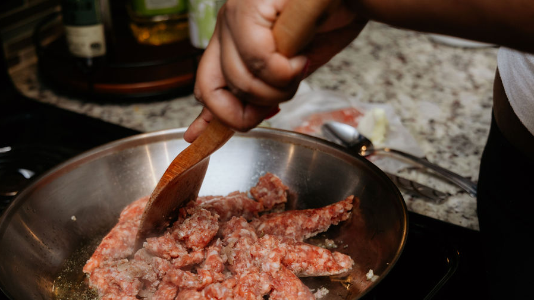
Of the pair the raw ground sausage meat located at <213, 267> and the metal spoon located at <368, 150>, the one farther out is the metal spoon.
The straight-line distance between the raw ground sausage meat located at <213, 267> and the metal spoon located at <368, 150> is 0.219 metres.
